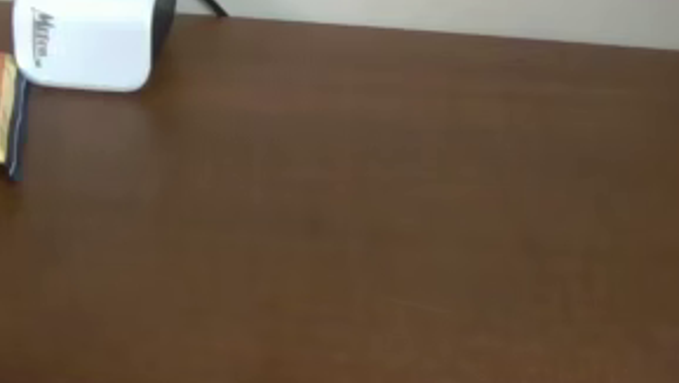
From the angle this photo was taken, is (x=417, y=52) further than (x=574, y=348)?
Yes

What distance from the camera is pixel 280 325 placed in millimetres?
340

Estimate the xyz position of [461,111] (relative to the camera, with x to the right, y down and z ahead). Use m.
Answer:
(0.082, -0.055, 0.515)

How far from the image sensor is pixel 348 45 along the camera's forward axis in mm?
591

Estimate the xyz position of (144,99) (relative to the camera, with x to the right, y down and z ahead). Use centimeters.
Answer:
(-12.8, -6.1, 49.5)

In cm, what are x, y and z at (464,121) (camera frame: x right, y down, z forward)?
(8.2, -4.7, 50.2)

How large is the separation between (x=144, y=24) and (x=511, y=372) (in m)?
0.304

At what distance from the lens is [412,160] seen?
45.9cm

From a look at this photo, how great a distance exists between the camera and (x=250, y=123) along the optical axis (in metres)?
0.482

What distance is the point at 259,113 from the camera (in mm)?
492

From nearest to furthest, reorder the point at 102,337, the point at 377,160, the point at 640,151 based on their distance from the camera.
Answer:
the point at 102,337, the point at 377,160, the point at 640,151

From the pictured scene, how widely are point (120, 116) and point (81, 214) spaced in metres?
0.102

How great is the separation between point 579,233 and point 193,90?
26.4cm

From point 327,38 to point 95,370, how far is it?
0.355 m

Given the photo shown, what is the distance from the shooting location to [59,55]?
48.1 cm

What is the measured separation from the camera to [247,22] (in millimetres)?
612

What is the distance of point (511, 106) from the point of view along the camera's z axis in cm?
52.7

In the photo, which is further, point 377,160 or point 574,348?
point 377,160

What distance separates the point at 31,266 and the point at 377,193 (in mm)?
182

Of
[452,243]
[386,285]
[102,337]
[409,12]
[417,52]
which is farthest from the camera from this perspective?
[409,12]

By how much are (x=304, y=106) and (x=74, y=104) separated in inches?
5.86

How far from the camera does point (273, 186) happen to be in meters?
0.425

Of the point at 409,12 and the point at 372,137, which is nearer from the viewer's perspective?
the point at 372,137
